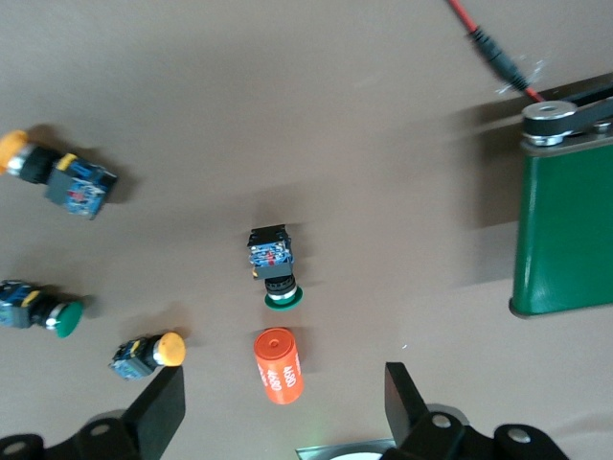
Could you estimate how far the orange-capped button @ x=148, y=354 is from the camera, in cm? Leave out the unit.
41.0

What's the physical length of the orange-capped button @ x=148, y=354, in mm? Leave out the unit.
85

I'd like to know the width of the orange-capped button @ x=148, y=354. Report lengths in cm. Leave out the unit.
4.0

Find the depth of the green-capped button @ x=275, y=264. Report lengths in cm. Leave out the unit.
33.5

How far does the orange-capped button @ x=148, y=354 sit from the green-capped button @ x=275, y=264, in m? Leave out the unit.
0.197

